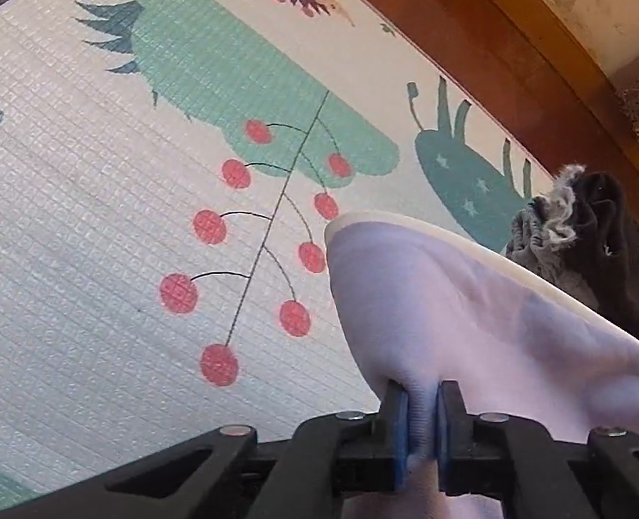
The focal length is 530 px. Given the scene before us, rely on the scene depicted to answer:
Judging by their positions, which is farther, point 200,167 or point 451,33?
point 451,33

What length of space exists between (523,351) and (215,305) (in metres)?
0.190

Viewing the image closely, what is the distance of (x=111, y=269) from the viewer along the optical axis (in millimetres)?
276

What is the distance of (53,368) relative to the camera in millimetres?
232

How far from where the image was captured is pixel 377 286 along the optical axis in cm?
15.7

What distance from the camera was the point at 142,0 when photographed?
38.6 cm

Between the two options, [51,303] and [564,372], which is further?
[51,303]

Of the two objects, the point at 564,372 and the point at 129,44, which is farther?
the point at 129,44

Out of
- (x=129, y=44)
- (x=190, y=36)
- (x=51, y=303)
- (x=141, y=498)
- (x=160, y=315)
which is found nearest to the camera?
(x=141, y=498)

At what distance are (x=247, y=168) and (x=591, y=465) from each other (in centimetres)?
32.7

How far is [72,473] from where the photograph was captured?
0.700ft

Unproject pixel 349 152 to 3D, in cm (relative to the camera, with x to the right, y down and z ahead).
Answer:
(2.5, -9.4, 46.1)

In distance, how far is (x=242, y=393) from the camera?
0.290 metres

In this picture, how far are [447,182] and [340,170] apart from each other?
0.159 metres

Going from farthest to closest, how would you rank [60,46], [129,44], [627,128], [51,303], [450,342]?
[627,128], [129,44], [60,46], [51,303], [450,342]

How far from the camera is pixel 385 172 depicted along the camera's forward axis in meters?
0.482

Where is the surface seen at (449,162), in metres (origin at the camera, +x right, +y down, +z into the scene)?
(0.143, -0.109, 0.573)

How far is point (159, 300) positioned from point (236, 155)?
0.134m

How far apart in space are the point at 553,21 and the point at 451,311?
1292 mm

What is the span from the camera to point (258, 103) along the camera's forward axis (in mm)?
417

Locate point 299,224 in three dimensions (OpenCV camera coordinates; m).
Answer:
(-0.014, -0.025, 0.382)

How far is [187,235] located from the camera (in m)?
0.319

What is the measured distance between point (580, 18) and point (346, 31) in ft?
3.007
